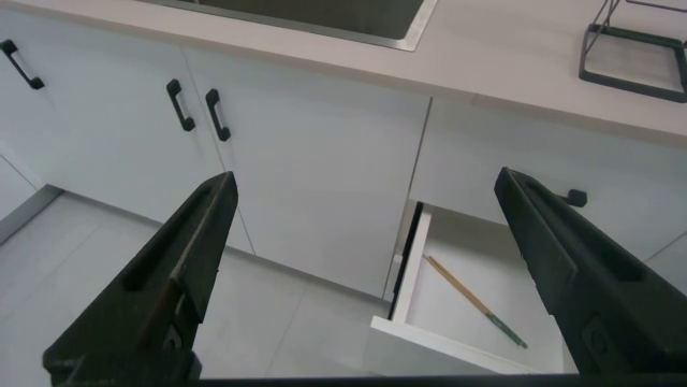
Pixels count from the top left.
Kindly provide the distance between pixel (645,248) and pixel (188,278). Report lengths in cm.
66.0

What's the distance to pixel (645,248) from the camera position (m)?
0.515

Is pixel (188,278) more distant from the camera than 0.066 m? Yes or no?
Yes.

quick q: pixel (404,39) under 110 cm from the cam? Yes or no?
Yes.

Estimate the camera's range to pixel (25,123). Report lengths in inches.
34.0

